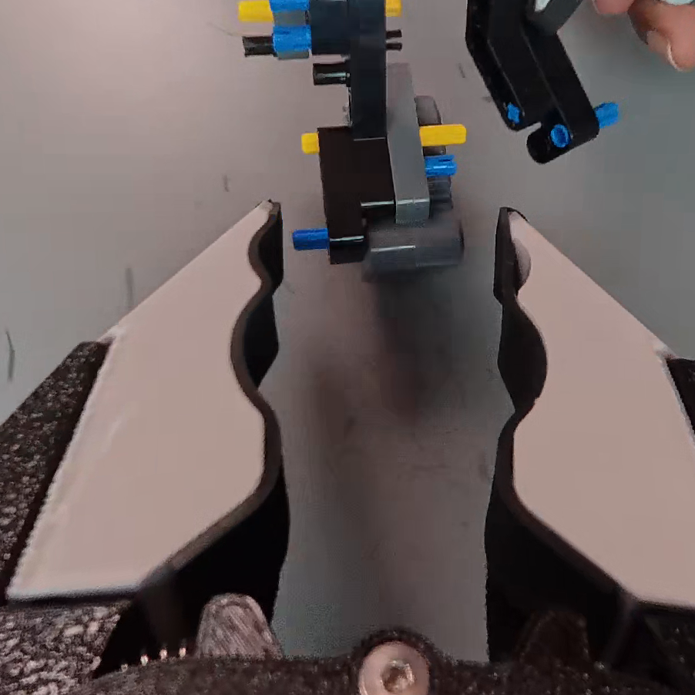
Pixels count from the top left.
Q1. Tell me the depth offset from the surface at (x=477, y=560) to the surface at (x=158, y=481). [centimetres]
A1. Roughly -8.5 centimeters.

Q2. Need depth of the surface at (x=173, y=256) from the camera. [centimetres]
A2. Its depth is about 17.5 centimeters.

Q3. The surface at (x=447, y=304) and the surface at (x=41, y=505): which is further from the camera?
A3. Farther: the surface at (x=447, y=304)

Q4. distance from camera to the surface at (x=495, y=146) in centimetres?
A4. Somewhere near 18.3 centimeters.

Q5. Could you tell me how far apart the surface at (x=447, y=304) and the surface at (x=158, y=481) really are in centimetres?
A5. Estimated: 11.3 centimeters.

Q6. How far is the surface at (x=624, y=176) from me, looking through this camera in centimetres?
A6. It's roughly 18.3 centimeters from the lens.

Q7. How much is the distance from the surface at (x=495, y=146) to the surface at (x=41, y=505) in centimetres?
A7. Somewhere around 15.7 centimeters.

